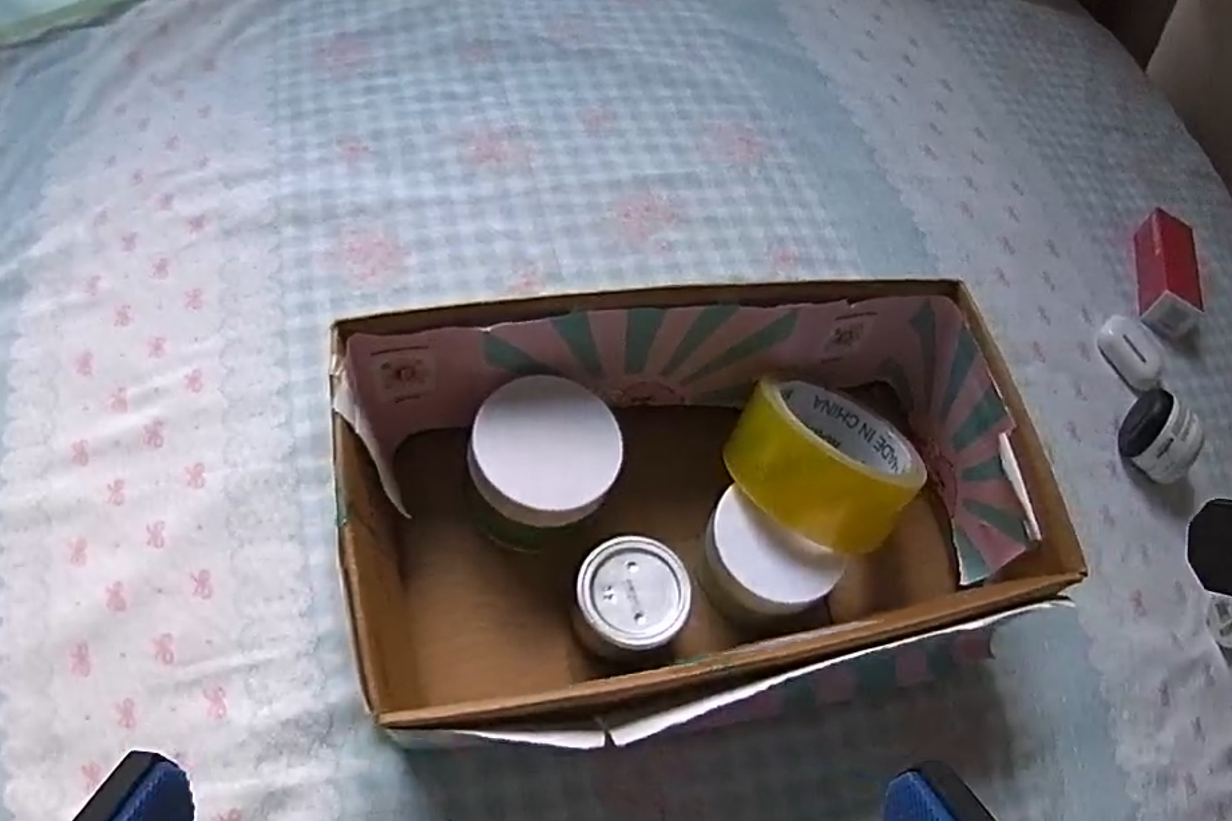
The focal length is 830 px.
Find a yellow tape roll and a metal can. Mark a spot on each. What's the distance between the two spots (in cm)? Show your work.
Yellow tape roll: pixel (811, 456), depth ≈ 34.9 cm
Metal can: pixel (633, 601), depth ≈ 36.7 cm
Offset across the image ≈ 10.1 cm
Depth offset = 36.7 − 34.9 = 1.8 cm
Distance = √(offset across the image² + depth offset²) = √(10.1² + 1.8²) = 10.3 cm
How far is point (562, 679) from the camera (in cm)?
38.7
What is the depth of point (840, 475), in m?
0.346
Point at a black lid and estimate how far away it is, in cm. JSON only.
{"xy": [1145, 420], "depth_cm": 43.4}
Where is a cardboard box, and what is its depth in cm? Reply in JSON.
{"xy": [462, 625], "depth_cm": 39.2}
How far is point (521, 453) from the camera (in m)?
0.369
